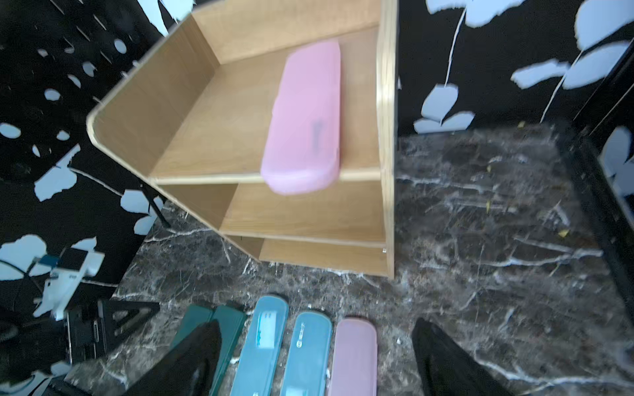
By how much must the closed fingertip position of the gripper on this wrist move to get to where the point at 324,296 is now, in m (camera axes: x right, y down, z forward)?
(0.022, 0.134, 0.366)

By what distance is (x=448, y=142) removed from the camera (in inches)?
21.57

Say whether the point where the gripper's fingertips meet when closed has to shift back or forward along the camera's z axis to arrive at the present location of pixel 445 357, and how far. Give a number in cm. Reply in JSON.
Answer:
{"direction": "back", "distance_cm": 2.3}

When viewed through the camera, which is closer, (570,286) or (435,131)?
(570,286)

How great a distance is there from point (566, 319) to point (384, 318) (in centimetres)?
26.3

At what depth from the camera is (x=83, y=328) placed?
0.291 meters

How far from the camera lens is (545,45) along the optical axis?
1.364 feet

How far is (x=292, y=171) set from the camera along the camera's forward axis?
0.182 metres

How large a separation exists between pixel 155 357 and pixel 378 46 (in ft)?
2.291

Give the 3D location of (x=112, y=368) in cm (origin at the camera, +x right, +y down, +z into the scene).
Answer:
(-48.6, 37.6, 53.3)

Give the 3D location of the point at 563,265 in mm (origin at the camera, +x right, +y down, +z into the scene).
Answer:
(413, 98, 366)

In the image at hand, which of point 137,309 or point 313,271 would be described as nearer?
point 137,309

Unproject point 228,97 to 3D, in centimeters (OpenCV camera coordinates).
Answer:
(-12.9, -14.7, 33.7)

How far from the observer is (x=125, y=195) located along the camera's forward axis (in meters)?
0.689

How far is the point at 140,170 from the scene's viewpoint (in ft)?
0.942

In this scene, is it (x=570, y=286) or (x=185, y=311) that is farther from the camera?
(x=185, y=311)

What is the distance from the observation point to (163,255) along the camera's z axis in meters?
0.666

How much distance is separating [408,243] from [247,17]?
1.552 feet

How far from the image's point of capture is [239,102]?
321mm

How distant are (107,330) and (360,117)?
0.405 m

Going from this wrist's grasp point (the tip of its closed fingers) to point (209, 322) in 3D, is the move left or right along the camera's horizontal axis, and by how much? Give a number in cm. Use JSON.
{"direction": "left", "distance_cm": 4.2}

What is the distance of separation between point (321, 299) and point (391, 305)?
136mm

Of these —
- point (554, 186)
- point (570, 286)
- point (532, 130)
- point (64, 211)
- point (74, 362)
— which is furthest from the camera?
point (64, 211)

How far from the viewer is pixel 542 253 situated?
38.2cm

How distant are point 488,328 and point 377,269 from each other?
7.37 inches

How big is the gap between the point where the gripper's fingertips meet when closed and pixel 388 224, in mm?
165

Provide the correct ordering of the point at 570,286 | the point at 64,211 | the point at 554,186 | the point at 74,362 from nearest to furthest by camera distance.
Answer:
the point at 74,362 < the point at 570,286 < the point at 554,186 < the point at 64,211
